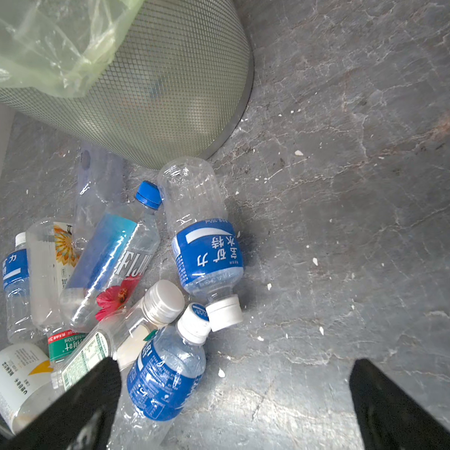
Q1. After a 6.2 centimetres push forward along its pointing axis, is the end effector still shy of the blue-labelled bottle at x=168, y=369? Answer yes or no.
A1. Yes

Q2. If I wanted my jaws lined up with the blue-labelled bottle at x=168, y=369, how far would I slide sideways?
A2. 2.2 inches to the left

